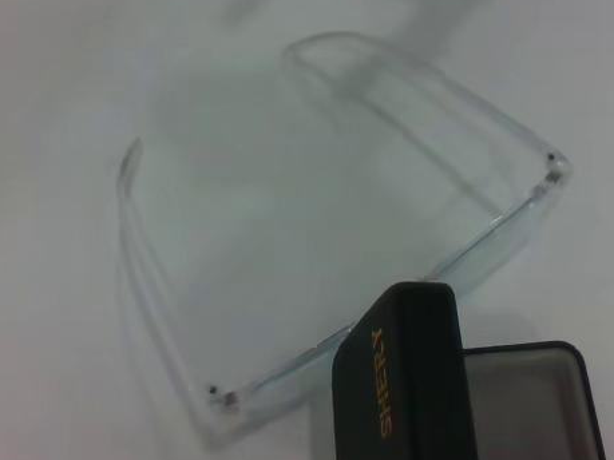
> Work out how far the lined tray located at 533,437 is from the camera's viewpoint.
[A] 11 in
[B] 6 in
[A]
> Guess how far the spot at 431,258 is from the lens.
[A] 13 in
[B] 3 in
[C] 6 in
[A]
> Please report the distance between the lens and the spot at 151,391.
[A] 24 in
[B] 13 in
[B]
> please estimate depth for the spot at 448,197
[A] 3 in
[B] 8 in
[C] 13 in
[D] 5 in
[C]
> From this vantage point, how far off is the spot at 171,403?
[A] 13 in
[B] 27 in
[A]
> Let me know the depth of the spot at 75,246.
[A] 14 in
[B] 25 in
[A]
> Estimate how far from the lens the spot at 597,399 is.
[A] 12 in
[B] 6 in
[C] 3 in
[A]
